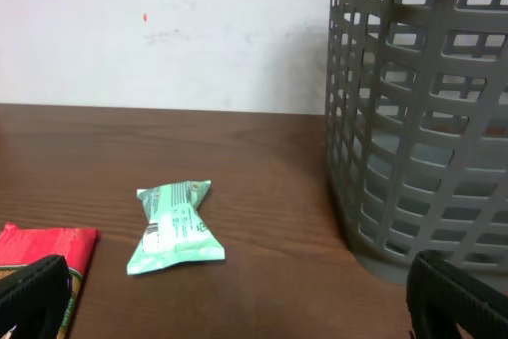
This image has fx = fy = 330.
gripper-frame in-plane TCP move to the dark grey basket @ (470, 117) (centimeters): 14.3 to the right / 1.3 up
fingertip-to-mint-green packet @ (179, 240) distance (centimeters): 21.0
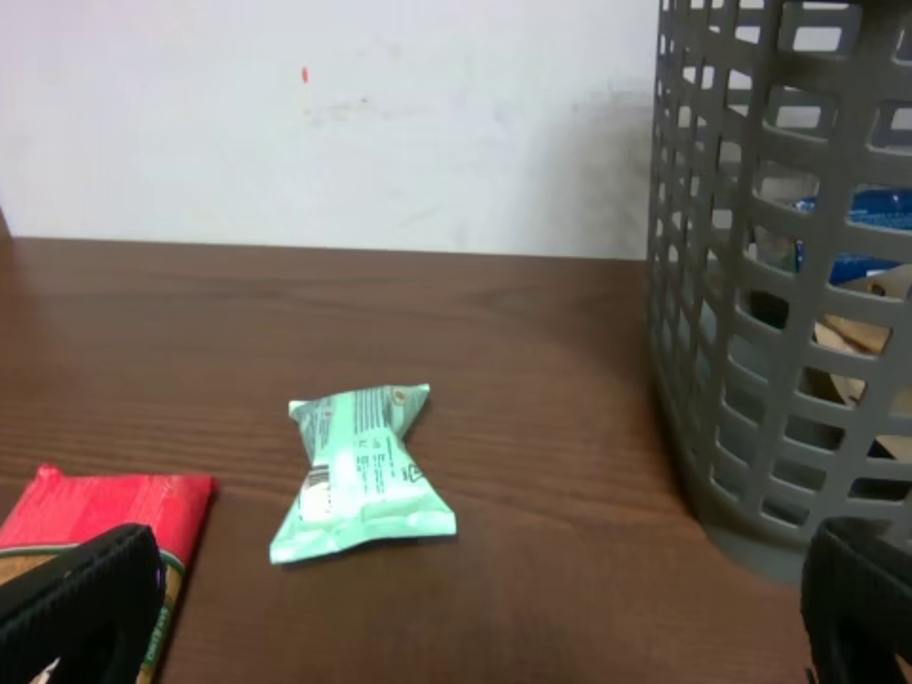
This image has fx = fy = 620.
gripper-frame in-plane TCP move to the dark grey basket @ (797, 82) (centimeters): 10.4 to the right / 6.2 up
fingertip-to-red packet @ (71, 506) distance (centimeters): 27.9
